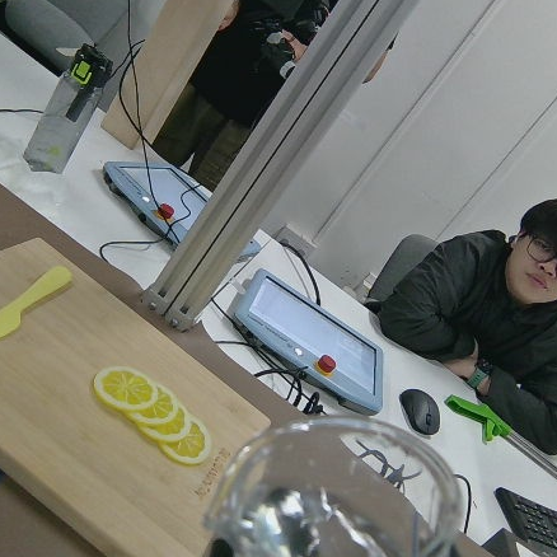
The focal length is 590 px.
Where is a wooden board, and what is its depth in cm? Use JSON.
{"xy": [18, 397], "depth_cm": 47.1}
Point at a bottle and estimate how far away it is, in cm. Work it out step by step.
Position in the image: (74, 99)
Endpoints: (50, 102), (87, 120)
Apparent span = sqrt((87 - 50)**2 + (120 - 102)**2) = 41 px
True span ~ 6.4 cm
Distance = focal length * true span / apparent span = 590 * 6.4 / 41 = 92.1 cm
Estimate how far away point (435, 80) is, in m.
2.372
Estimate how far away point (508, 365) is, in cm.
138.0
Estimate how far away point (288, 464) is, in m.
0.311
